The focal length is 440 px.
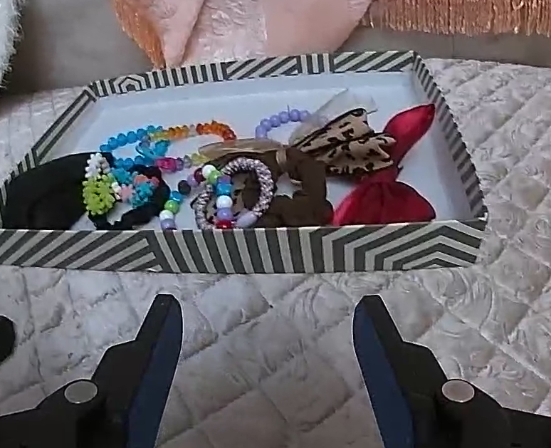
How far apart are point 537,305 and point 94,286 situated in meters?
0.256

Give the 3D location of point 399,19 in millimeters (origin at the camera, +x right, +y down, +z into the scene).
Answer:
(132, -213, 415)

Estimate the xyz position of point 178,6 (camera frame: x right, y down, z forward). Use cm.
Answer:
(-11.2, -25.2, 45.7)

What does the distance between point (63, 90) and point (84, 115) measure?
0.755ft

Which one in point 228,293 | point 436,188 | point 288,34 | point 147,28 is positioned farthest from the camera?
point 147,28

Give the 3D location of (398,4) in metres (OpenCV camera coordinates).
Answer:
(0.130, -0.226, 0.404)

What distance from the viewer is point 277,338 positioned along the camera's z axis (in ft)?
0.704

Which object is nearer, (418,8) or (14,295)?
(14,295)

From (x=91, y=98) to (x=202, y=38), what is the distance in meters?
0.155

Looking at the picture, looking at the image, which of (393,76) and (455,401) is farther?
(393,76)

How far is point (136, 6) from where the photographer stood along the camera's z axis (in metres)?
0.457

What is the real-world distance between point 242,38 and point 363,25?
137 millimetres

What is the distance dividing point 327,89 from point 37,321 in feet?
1.029

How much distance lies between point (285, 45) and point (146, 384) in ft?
1.406

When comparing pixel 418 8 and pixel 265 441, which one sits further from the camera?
pixel 418 8

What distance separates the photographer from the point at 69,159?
0.307 m

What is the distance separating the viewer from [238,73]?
1.309 ft

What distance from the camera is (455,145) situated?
0.268m

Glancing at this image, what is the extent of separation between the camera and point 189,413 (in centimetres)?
18.7

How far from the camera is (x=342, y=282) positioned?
237 mm

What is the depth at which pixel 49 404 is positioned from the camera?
7.2 centimetres

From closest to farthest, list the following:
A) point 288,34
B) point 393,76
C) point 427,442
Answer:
point 427,442
point 393,76
point 288,34

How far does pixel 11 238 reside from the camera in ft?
0.826
